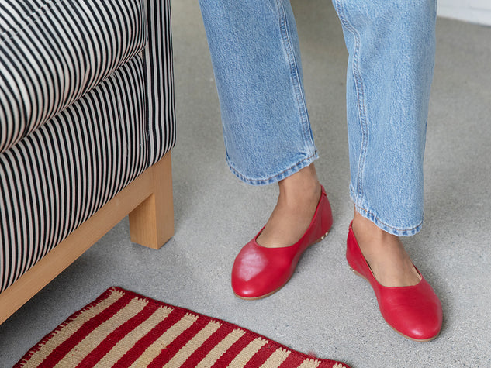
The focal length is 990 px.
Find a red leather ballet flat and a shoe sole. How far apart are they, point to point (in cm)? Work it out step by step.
Red leather ballet flat: pixel (401, 300), depth ~ 162.3 cm
Shoe sole: pixel (284, 284), depth ~ 172.5 cm
Offset in the image plane ~ 19.6 cm
Depth offset = 172.5 - 162.3 = 10.2 cm
Straight-line distance = sqrt(offset in the image plane**2 + depth offset**2) = sqrt(19.6**2 + 10.2**2) = 22.1 cm
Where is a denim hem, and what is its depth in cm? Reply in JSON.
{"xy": [275, 176], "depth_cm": 168.3}
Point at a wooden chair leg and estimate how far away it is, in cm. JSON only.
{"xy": [155, 209], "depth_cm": 175.3}
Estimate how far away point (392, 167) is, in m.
1.496
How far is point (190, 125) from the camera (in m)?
2.169
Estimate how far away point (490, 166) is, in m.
2.028
